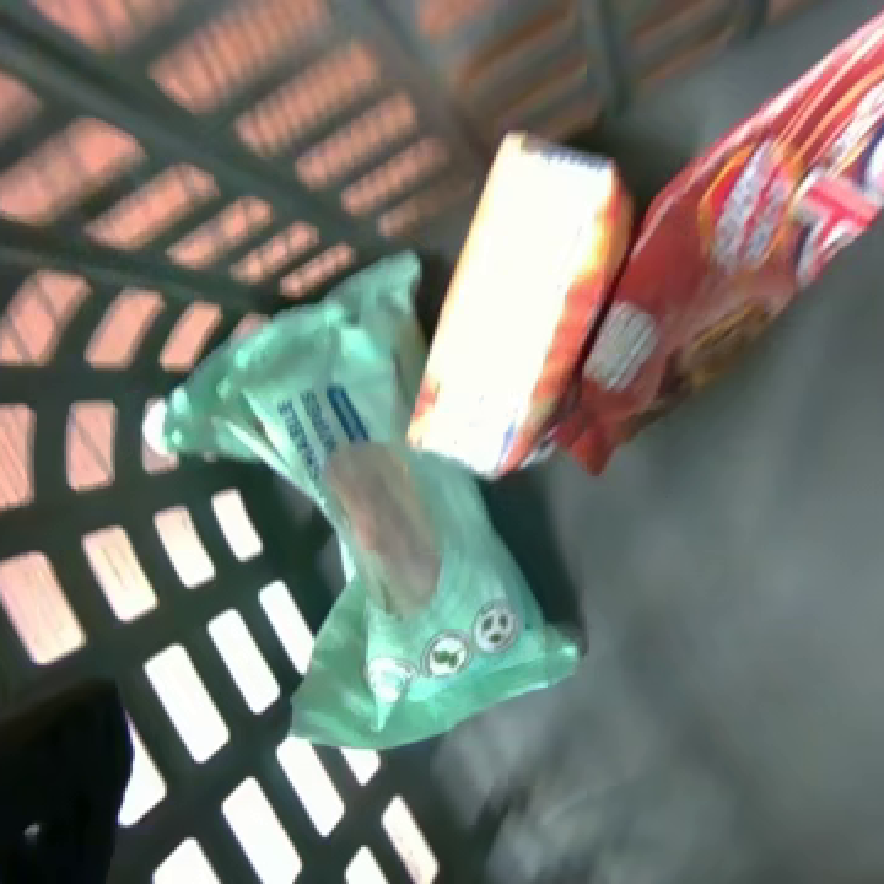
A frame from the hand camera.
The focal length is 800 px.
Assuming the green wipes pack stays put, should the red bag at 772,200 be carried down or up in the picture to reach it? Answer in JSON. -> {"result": "down"}
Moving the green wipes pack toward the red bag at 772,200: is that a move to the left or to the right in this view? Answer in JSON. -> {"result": "right"}
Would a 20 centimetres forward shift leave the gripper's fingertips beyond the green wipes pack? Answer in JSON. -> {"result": true}
